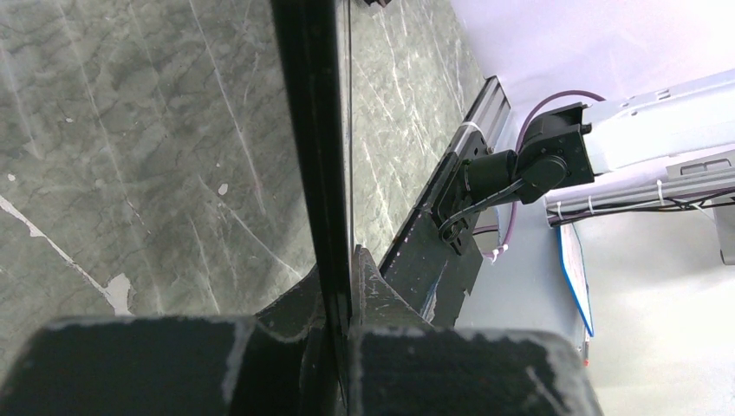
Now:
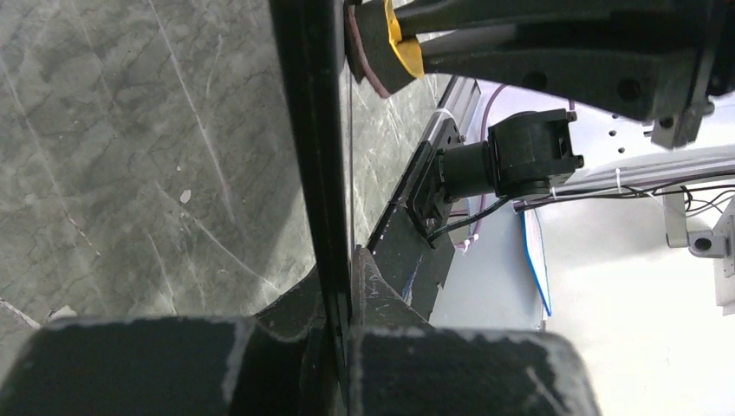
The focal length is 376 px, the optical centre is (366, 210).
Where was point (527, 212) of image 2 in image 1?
[564, 227]
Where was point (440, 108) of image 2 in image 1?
[467, 122]
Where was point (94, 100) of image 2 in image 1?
[152, 105]
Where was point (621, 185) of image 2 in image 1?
[663, 197]
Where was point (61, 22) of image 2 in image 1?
[129, 43]
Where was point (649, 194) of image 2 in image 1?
[696, 206]
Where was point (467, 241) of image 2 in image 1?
[496, 251]
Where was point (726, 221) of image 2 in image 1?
out of view
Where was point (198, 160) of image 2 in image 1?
[234, 159]
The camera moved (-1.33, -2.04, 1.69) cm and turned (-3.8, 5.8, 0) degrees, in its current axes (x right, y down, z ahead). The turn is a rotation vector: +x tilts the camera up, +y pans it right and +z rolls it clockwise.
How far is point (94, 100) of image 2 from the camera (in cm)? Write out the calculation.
Same point in image 1: (152, 105)
Lens distortion: small
Corrected for the turn = (152, 105) rotated by (3.8, -5.8, 0) degrees = (93, 69)
Parallax in y = 69 − 100 = -31 px
Pixels from centre = 69 − 210 = -141 px
Depth = (focal length × move down − pixels from centre × move ahead) ÷ parallax = (376 × (-2.04) − (-141) × 1.69) ÷ (-31) = (-767.04 − (-238.29)) ÷ (-31) = -528.75 ÷ (-31) = 17.1 cm
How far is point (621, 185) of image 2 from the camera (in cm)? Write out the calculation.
Same point in image 1: (663, 197)
Lens distortion: small
Corrected for the turn = (663, 197) rotated by (3.8, -5.8, 0) degrees = (607, 174)
Parallax in x = 607 − 621 = -14 px
Pixels from centre = 607 − 366 = 241 px
Depth = (focal length × move right − pixels from centre × move ahead) ÷ parallax = (376 × (-1.33) − 241 × 1.69) ÷ (-14) = (-500.08 − 407.29) ÷ (-14) = -907.37 ÷ (-14) = 64.8 cm
